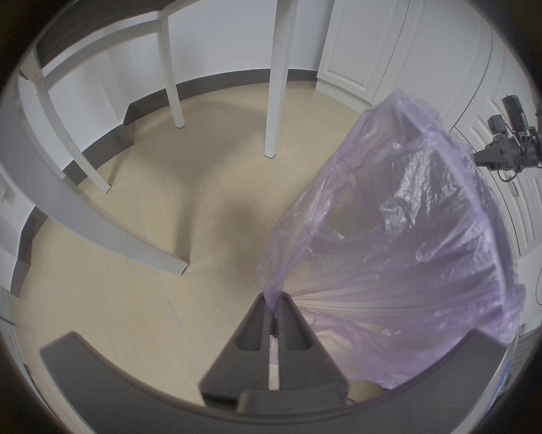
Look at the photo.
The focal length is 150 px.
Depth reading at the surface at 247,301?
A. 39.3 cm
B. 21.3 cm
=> B
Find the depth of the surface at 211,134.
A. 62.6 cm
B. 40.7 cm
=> B
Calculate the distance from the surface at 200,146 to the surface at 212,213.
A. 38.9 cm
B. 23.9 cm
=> B
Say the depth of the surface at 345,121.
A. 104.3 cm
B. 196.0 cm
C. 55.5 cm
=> C
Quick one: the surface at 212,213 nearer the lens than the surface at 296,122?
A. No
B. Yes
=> B
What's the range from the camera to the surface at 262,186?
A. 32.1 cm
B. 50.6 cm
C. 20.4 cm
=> A
